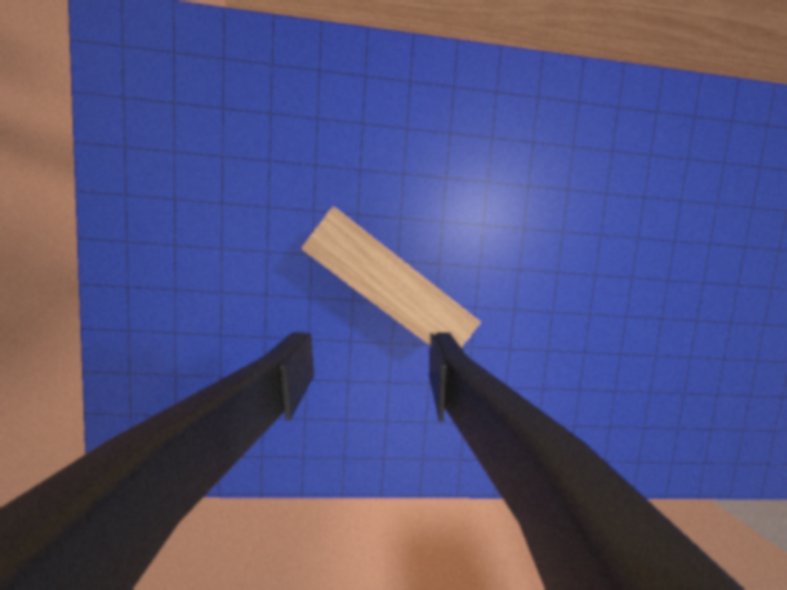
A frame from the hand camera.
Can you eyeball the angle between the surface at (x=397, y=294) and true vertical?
90 deg
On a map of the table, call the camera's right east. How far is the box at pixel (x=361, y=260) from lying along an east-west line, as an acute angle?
38 deg
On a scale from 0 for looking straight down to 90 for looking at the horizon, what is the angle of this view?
7 deg
